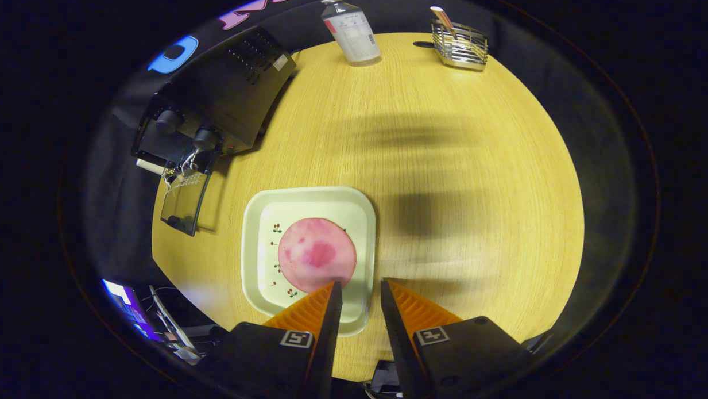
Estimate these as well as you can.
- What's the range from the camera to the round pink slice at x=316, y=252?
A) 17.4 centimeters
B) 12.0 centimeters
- A
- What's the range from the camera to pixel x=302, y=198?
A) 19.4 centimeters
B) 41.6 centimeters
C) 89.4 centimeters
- A
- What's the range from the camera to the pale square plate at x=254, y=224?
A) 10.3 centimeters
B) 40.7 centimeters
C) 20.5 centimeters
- C
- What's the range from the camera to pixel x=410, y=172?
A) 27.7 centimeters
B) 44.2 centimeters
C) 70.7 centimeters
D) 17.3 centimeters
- D
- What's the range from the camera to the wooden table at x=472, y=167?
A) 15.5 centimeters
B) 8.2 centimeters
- A
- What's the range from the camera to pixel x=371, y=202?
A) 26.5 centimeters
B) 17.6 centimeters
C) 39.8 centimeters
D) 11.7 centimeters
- B
